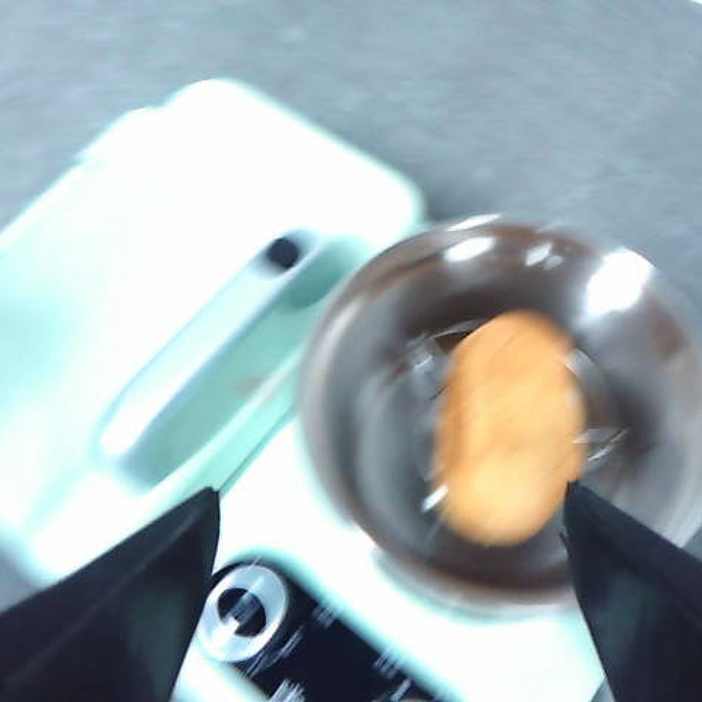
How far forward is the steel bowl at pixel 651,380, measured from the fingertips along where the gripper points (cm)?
13.7 centimeters

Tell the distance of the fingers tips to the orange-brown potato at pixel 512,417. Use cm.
12.8 centimeters

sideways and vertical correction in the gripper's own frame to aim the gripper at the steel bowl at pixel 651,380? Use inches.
right: 4.1 inches, down: 1.4 inches

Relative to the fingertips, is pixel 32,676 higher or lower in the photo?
lower

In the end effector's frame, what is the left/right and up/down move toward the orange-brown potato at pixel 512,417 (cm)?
right: 4.5 centimeters, down: 4.0 centimeters

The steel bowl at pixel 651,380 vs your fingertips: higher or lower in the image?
higher

